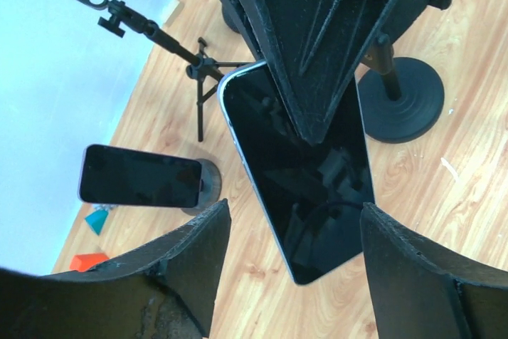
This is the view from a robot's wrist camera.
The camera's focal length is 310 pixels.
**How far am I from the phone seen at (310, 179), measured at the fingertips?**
About 2.8 cm.

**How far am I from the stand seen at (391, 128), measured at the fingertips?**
About 27.0 cm.

